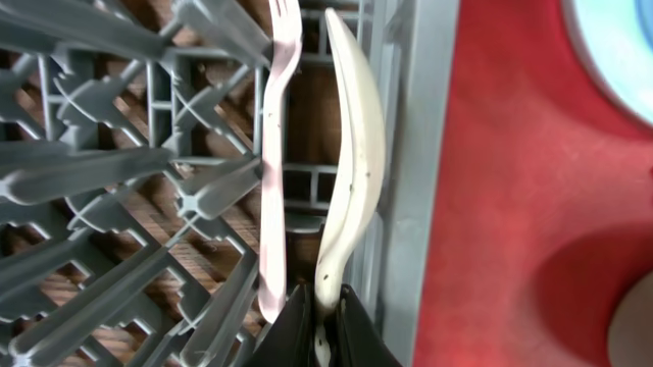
Q: If both were the same real size, which would look bigger in the photo: the white spoon at pixel (353, 153) or the white fork at pixel (272, 153)?
(a) the white fork
(b) the white spoon
A: b
Q: Suppose a person claims the white spoon at pixel (353, 153) is farther from the lens than the white fork at pixel (272, 153). Is that person right or wrong?
(a) right
(b) wrong
A: b
Q: Say someone nudges the grey dishwasher rack at pixel (429, 153) straight away from the middle of the picture. Would it slide right or left?
(a) left
(b) right
A: b
Q: Swinging the camera left or right would put the grey dishwasher rack at pixel (429, 153) closer to the centre of view. Which is it?
(a) right
(b) left
A: a
